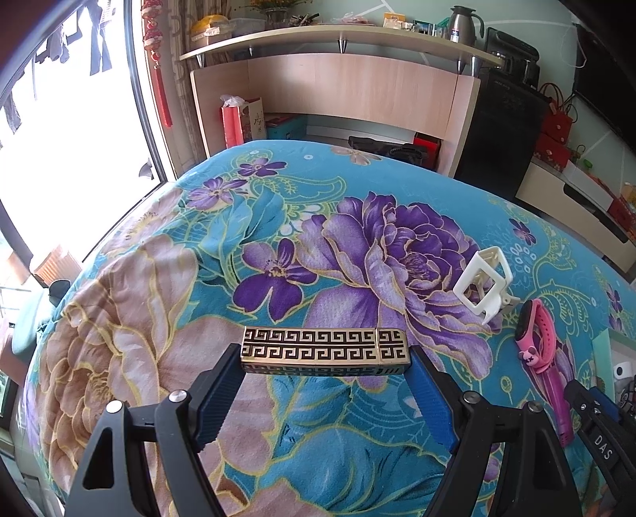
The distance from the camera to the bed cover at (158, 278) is 17 cm.
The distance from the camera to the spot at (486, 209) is 26 cm.
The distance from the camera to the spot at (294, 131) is 130 cm.
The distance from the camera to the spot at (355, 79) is 93 cm.
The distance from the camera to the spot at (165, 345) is 15 cm.
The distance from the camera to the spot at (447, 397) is 7 cm.
